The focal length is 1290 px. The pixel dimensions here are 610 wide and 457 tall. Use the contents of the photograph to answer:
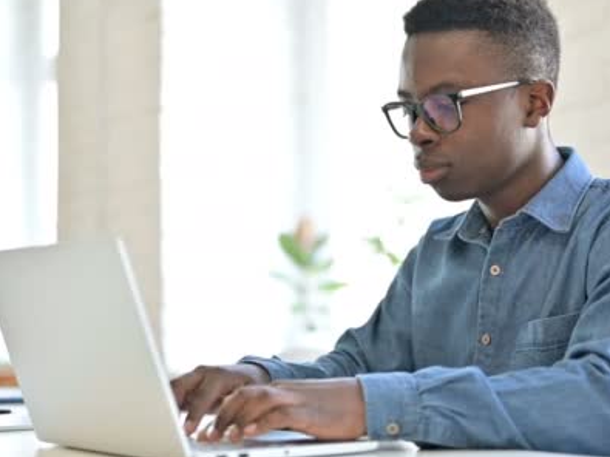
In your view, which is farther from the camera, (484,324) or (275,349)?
(275,349)

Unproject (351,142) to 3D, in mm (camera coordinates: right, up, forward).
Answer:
(139, 257, 3858)

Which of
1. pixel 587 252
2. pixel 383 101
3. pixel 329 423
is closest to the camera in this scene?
pixel 329 423

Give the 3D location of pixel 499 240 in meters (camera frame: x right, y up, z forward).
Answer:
(0.23, -0.01, 1.54)

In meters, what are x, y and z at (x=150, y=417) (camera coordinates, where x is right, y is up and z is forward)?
(-0.12, -0.15, 1.02)

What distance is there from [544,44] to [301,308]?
7.54 feet

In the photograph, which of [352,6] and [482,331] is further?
[352,6]

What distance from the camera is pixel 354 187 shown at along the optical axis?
384cm

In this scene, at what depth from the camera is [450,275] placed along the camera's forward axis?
165cm

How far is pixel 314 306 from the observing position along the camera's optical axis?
388 centimetres

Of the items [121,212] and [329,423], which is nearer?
[329,423]

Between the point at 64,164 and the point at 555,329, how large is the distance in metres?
3.19

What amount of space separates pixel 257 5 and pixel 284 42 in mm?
149

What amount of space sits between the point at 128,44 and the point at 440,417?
3.11m

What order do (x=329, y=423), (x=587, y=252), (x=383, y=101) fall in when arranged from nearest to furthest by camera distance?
(x=329, y=423) → (x=587, y=252) → (x=383, y=101)

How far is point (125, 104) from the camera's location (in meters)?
4.10

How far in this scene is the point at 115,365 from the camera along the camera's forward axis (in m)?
1.05

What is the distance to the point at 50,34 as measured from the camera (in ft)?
17.2

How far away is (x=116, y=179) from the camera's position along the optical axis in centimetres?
415

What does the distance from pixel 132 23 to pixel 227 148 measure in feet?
1.67

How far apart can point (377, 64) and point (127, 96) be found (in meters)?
0.85

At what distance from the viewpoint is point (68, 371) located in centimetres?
115

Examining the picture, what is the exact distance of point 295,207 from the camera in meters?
4.03
